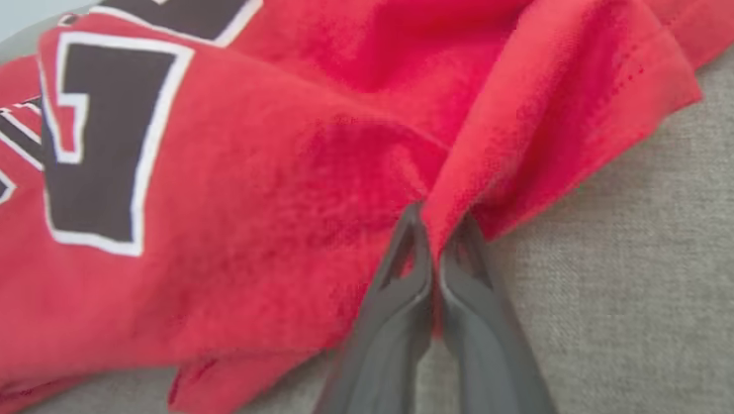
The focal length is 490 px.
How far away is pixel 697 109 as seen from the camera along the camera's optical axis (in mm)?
123

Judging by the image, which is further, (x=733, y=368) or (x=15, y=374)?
(x=15, y=374)

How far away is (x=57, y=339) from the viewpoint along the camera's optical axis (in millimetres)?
124

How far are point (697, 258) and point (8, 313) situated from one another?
16.9 centimetres

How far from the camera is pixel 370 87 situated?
0.472ft

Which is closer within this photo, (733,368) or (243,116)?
(733,368)

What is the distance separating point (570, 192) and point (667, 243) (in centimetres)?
2.8

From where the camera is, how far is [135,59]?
116 mm

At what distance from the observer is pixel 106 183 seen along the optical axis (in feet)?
0.379

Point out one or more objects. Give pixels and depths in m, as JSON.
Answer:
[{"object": "garment", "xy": [264, 155], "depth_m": 0.111}]

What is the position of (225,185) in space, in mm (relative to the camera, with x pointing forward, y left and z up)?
(111, 30, 5)

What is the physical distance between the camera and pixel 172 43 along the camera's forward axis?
0.386ft

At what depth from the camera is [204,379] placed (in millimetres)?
130

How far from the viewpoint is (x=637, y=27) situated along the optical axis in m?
0.103

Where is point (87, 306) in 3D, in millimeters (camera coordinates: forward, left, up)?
(118, 61, -22)

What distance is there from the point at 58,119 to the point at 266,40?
0.169 ft
